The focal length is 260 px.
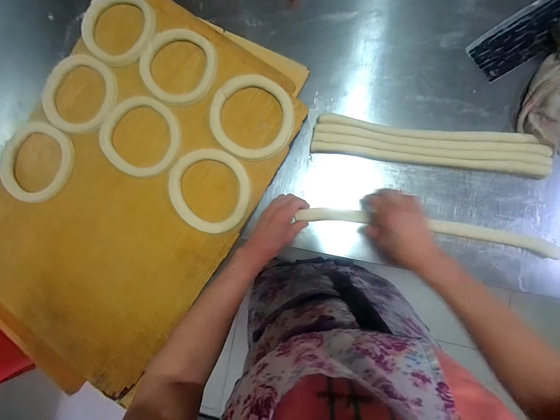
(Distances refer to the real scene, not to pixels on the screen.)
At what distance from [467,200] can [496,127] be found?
0.143 meters

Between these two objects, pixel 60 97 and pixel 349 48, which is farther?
pixel 60 97

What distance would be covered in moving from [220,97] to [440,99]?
1.389 feet

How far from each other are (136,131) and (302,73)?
377 mm

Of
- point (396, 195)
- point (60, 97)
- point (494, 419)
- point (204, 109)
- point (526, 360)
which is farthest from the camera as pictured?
point (60, 97)

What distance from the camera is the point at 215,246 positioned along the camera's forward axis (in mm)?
525

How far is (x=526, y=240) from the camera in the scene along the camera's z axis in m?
0.472

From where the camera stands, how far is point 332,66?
0.534 metres

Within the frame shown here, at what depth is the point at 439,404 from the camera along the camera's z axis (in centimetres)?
20.4

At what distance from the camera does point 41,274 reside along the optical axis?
598mm

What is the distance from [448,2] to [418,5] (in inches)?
2.32

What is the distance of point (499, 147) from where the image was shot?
0.469 meters

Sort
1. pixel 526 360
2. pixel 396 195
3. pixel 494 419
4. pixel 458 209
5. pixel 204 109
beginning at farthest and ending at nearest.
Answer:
1. pixel 204 109
2. pixel 458 209
3. pixel 396 195
4. pixel 526 360
5. pixel 494 419

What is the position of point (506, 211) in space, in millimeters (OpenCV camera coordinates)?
(410, 3, 479)

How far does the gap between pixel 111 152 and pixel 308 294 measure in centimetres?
50.1

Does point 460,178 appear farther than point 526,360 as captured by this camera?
Yes

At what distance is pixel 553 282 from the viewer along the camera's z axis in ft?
1.534

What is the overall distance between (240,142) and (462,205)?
435 millimetres

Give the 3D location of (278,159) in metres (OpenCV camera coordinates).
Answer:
(-0.004, -0.100, 0.523)

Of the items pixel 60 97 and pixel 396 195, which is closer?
pixel 396 195

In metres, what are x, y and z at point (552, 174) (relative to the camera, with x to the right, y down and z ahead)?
(0.487, -0.064, 0.472)

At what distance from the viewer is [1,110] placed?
0.733 meters

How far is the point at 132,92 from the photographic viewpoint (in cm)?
59.5
